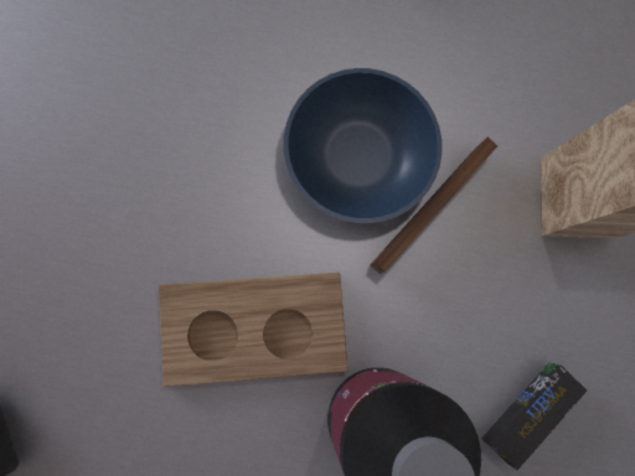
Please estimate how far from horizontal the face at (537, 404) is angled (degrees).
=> 1 deg.
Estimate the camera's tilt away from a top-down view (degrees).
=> 8 deg.
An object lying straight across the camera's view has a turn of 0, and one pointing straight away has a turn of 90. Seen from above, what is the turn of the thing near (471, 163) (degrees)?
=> 48 deg.
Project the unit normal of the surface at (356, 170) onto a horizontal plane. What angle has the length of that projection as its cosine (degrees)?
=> 90 deg.
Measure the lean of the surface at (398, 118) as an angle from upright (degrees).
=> 45 deg.
